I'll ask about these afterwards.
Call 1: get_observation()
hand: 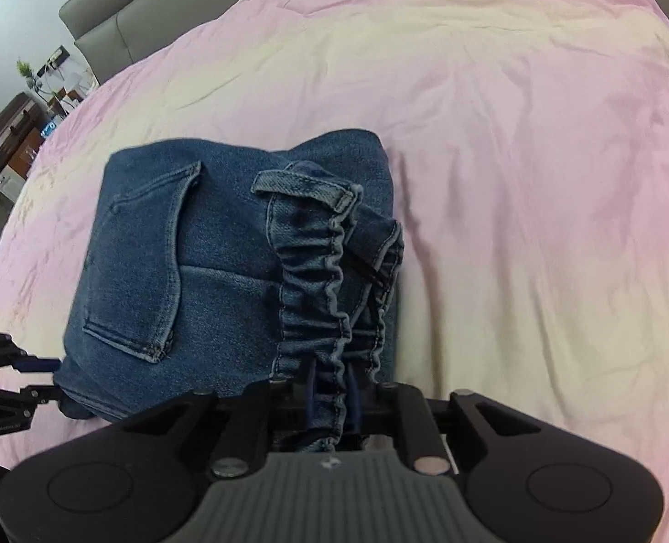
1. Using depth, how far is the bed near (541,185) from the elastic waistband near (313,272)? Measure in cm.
18.3cm
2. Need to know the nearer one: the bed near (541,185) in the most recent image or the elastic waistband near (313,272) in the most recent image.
the elastic waistband
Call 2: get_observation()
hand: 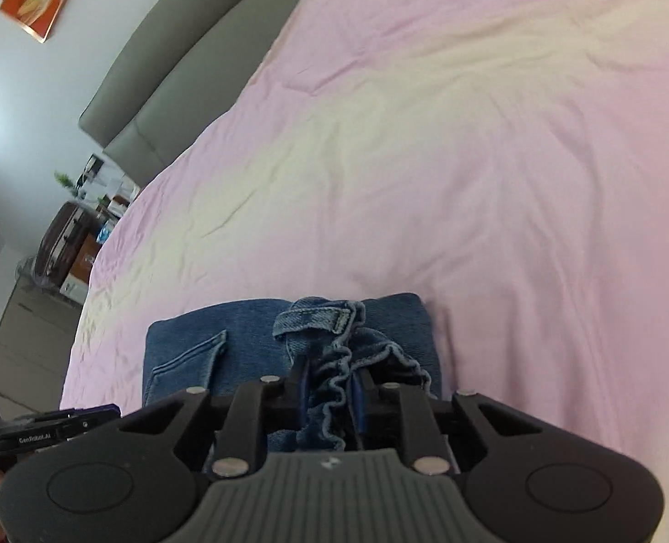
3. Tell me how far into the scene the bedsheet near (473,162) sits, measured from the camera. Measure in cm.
24.4cm
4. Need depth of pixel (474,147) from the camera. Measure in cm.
24.9cm
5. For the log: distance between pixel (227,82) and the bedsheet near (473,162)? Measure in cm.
81.4cm
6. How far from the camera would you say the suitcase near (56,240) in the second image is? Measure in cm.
140.9cm
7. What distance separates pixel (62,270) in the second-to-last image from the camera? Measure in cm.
39.0cm
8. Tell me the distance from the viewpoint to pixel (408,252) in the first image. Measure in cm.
21.9cm
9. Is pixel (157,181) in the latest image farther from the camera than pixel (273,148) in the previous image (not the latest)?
yes
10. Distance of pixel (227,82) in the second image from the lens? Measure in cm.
80.1cm
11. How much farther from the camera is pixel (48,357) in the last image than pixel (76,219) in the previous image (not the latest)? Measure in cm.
159.6cm
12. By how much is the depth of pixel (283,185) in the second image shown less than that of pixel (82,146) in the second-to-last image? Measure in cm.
20.2cm
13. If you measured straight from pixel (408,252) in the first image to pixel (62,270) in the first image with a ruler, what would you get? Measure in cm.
48.6cm
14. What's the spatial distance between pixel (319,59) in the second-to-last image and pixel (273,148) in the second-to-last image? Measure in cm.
16.7cm
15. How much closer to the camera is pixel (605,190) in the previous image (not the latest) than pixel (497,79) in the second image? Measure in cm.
8.1cm
